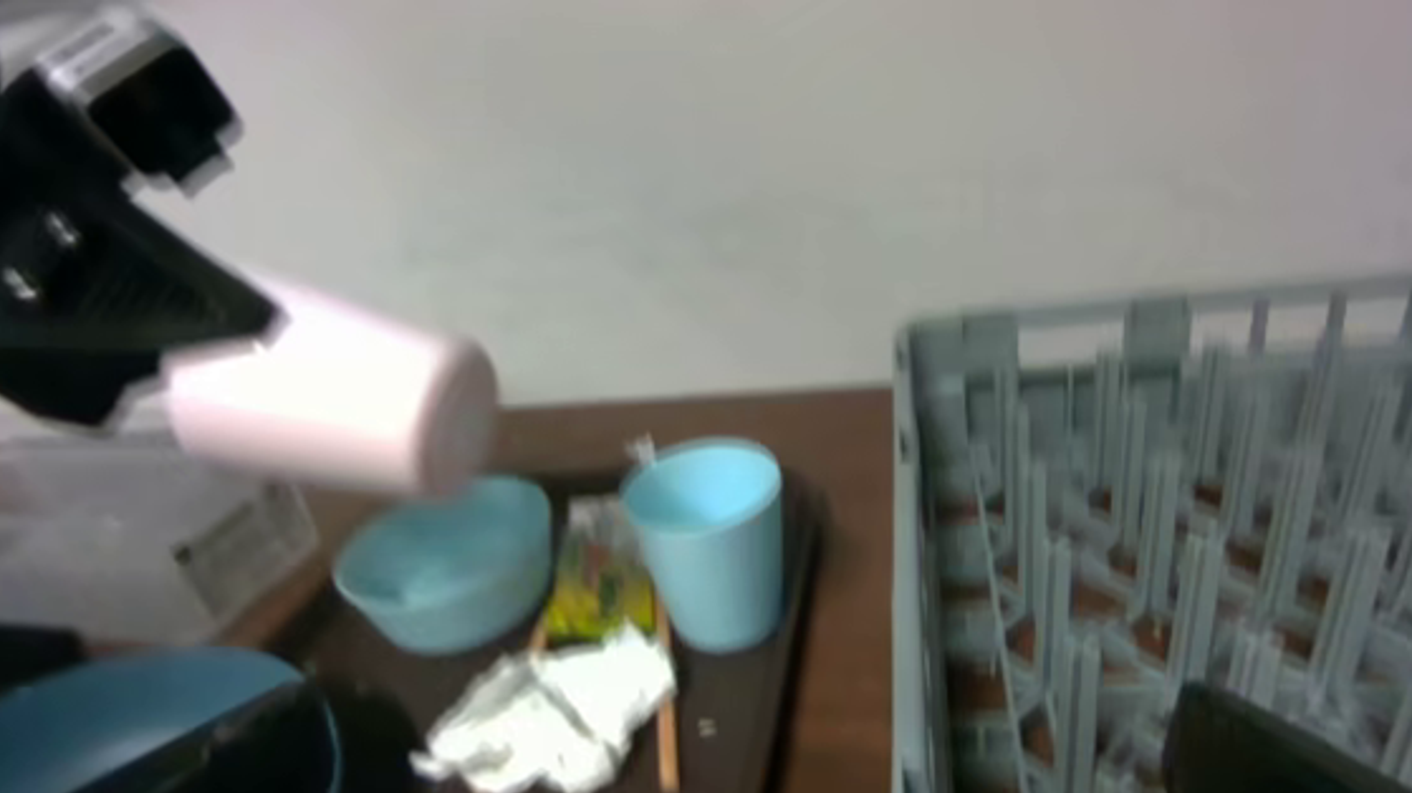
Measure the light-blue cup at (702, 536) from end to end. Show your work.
Actual size ≈ 10.5 cm
Endpoints: (702, 440), (702, 650)
Apparent size = 650 - 440 = 210 px
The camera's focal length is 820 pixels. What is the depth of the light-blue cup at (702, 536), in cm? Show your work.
Depth = focal length · actual size / apparent size = 820 · 10.5 / 210 = 41.0 cm
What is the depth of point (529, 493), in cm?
49.5
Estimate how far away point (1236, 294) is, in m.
0.452
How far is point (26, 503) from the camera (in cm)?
64.3
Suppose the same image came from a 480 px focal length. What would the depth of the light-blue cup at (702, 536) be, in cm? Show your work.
Depth = focal length · actual size / apparent size = 480 · 10.5 / 210 = 24.0 cm
